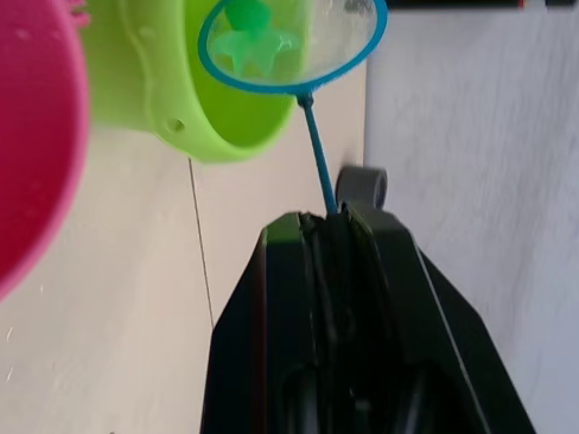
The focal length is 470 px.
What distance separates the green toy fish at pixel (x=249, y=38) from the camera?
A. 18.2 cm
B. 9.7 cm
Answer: A. 18.2 cm
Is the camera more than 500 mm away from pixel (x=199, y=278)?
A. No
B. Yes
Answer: A. No
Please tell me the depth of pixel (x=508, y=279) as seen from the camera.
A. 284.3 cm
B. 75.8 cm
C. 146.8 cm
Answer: B. 75.8 cm
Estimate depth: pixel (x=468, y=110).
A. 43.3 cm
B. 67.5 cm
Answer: B. 67.5 cm
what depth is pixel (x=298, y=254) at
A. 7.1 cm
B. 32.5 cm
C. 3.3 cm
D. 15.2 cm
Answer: A. 7.1 cm
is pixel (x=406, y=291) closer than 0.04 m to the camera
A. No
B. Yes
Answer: A. No
